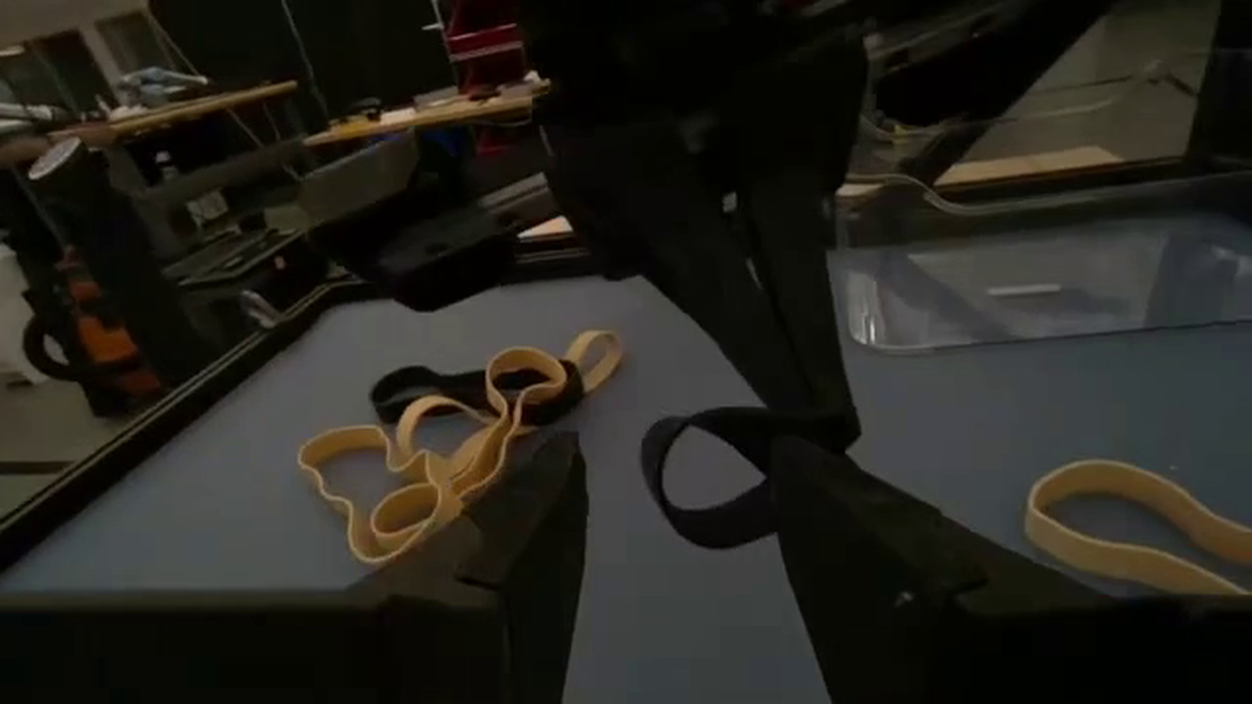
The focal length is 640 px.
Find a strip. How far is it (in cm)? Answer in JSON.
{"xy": [454, 478], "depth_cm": 30.8}
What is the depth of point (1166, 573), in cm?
20.6
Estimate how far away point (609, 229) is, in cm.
14.3
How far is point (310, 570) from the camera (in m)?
0.299
